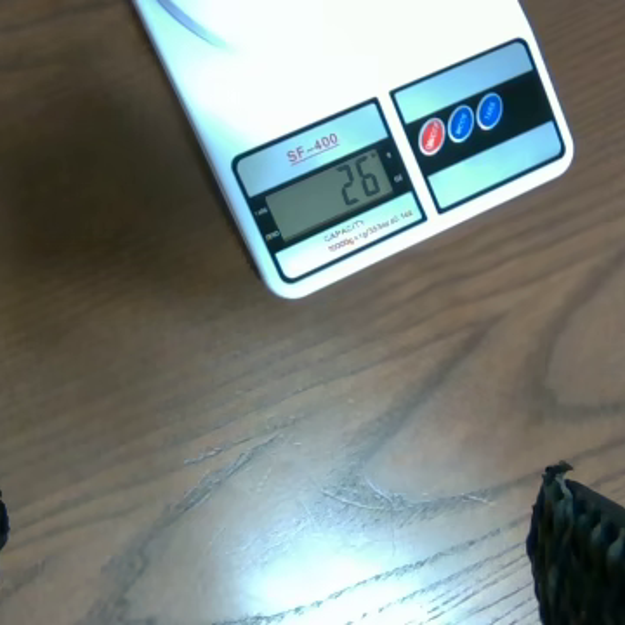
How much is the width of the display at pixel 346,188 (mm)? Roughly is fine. 19 millimeters
